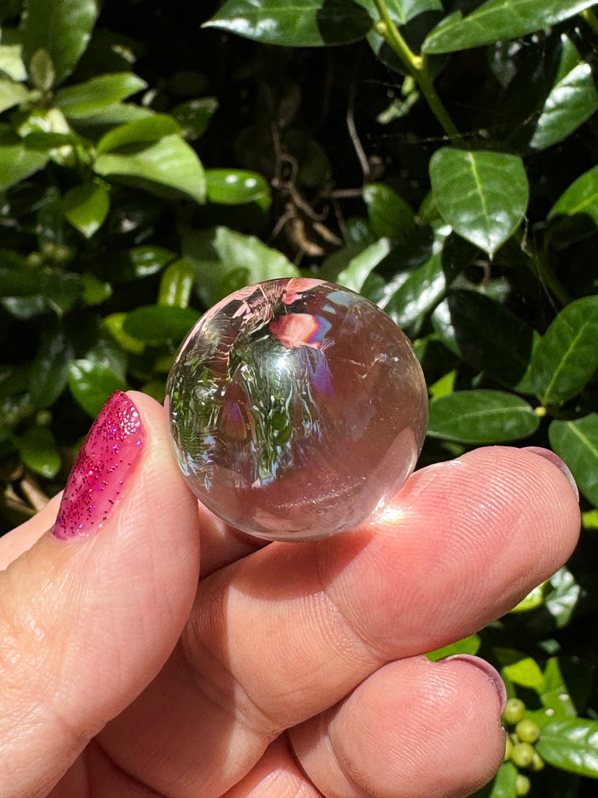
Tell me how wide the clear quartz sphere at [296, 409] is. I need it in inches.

1 inch.

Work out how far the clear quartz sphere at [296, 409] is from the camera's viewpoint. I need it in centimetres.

11 centimetres.

